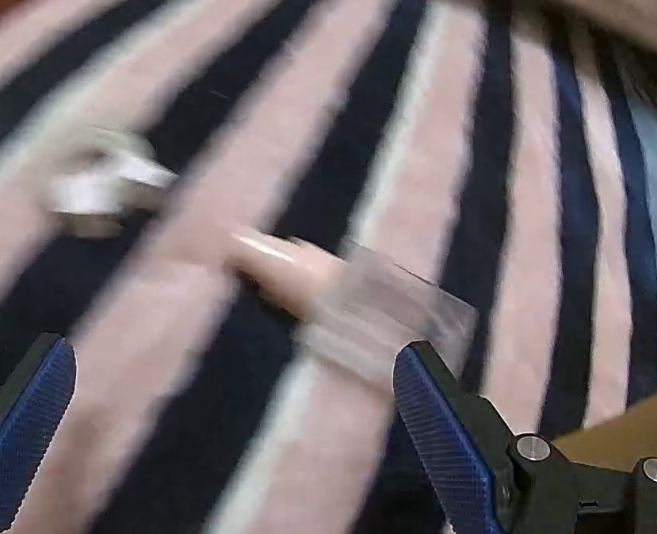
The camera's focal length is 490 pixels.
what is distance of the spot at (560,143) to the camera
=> 11.4 in
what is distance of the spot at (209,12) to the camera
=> 9.4 in
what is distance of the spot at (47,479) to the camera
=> 4.7 in
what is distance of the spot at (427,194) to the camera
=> 8.7 in
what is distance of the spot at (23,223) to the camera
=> 5.9 in
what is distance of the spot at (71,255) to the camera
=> 6.0 in
